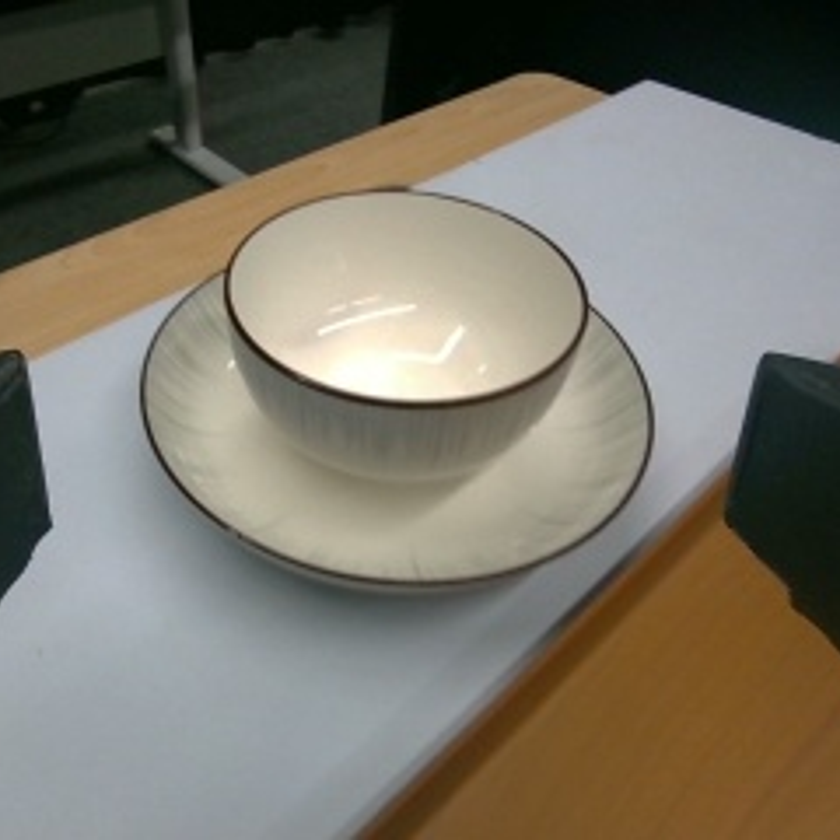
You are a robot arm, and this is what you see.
> Before the grasp: does the bowl at 404,302 fit within a 15 centimeters grip aperture?
Options: Yes | No
Yes
> How far into the scene is the wooden tray at 687,726, counting from the camera?
Options: 43.2 centimeters | 21.3 centimeters | 87.7 centimeters | 177.9 centimeters
21.3 centimeters
